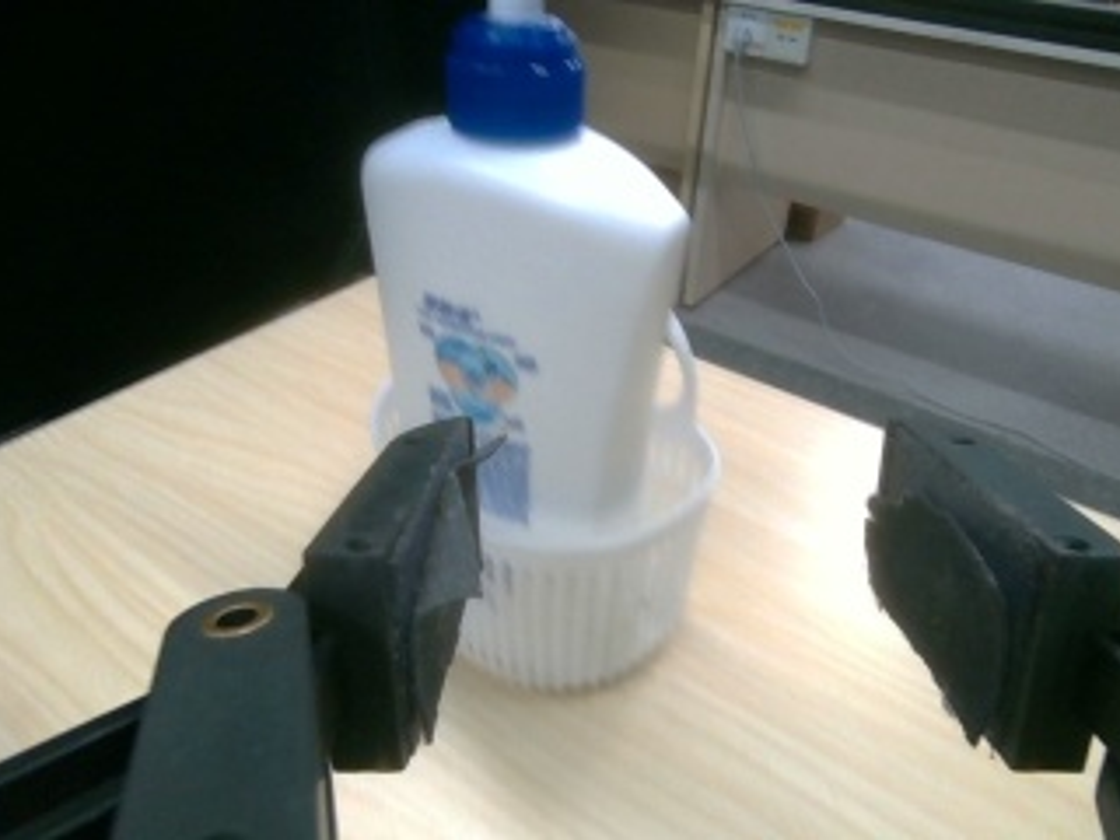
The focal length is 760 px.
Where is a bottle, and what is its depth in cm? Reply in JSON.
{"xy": [530, 225], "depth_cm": 19.5}
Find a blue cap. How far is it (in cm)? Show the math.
Location: (512, 57)
Edge pixels: (449, 78), (582, 78)
Size in pixels = 582 - 449 = 133 px
True size: about 3.4 cm
Distance from the camera = focal length * true size / size in pixels = 760 * 3.4 / 133 = 19.4 cm
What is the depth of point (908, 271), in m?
2.138
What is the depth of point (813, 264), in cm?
214.6
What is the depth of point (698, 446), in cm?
28.5
